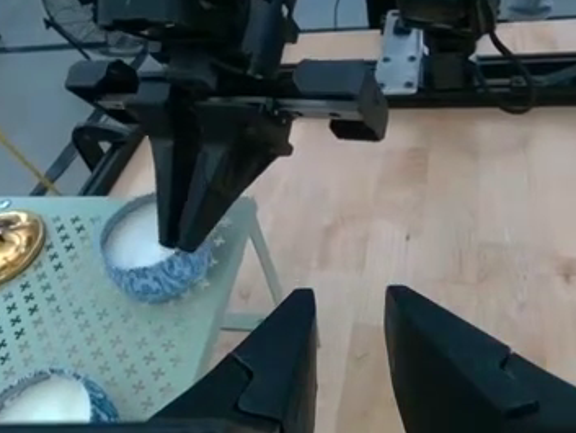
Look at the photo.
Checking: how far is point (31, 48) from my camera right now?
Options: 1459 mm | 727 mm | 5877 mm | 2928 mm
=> 2928 mm
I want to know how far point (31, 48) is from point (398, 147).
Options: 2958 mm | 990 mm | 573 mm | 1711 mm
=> 2958 mm
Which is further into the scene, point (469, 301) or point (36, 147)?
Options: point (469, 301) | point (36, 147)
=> point (36, 147)
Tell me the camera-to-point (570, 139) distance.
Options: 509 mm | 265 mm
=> 509 mm
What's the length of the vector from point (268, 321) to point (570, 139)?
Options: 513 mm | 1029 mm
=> 513 mm
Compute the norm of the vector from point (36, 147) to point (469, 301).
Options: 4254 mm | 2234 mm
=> 2234 mm
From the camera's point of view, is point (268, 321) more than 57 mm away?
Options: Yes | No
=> Yes
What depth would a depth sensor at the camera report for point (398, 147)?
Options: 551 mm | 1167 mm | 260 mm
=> 551 mm
